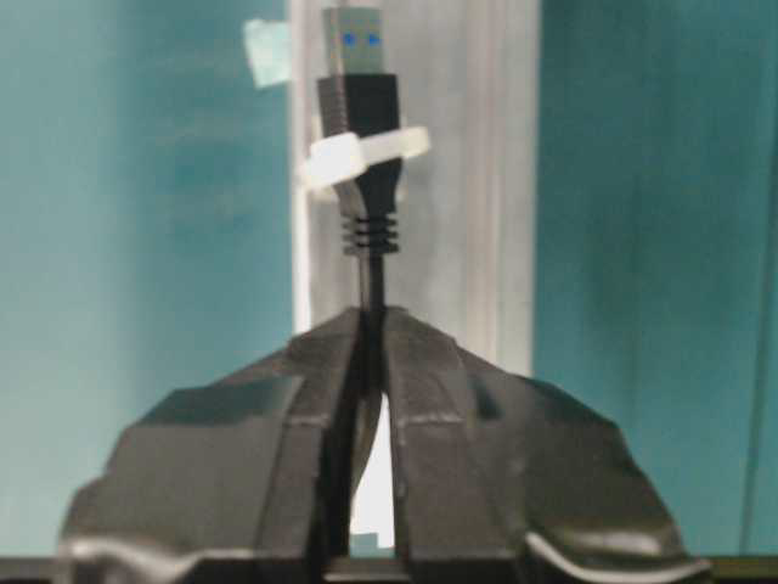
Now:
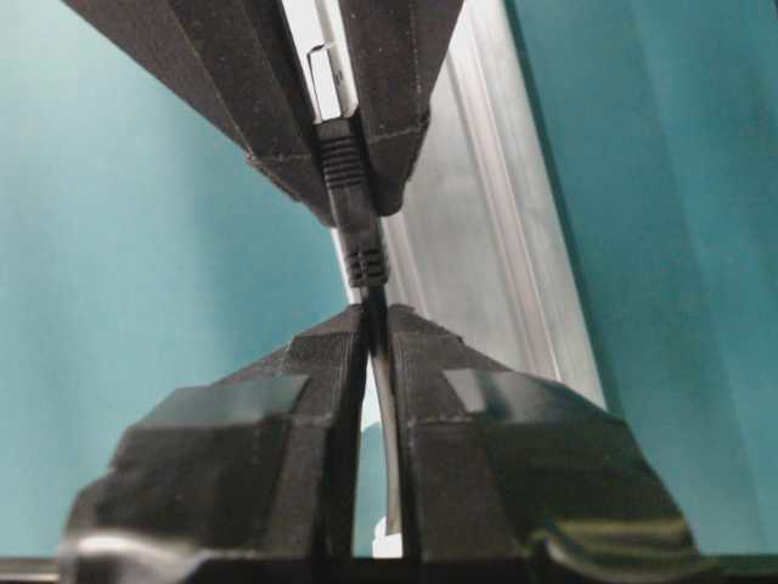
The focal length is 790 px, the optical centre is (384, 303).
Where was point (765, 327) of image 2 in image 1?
[691, 88]
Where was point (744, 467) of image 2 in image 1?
[635, 224]
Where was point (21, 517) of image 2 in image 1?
out of view
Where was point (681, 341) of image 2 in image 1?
[610, 79]
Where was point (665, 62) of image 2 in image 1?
out of view
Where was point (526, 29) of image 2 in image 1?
out of view
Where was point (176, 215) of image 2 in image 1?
out of view
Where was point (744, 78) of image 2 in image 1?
out of view
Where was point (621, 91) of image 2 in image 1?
out of view
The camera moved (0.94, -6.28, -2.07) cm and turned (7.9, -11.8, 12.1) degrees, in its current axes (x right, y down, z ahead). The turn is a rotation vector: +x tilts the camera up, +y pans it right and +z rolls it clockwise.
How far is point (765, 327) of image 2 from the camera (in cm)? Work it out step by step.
Same point in image 1: (691, 88)
Lens distortion: small
With the camera's turn undone = (691, 88) rotated by (-7.9, 11.8, -12.1) degrees = (835, 105)
Shift in y = 105 - 327 = -222 px
Pixels from centre = 105 - 303 = -198 px
Depth = (focal length * move down - pixels from centre * move ahead) / shift = (790 * (-6.28) - (-198) * (-2.07)) / (-222) = (-4961.2 - 409.86) / (-222) = -5371.06 / (-222) = 24.2 cm
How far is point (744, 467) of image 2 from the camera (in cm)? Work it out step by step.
Same point in image 1: (635, 224)
Lens distortion: small
With the camera's turn undone = (635, 224) rotated by (-7.9, 11.8, -12.1) degrees = (812, 257)
Shift in y = 257 - 467 = -210 px
Pixels from centre = 257 - 303 = -46 px
Depth = (focal length * move down - pixels from centre * move ahead) / shift = (790 * (-6.28) - (-46) * (-2.07)) / (-210) = (-4961.2 - 95.22) / (-210) = -5056.42 / (-210) = 24.1 cm
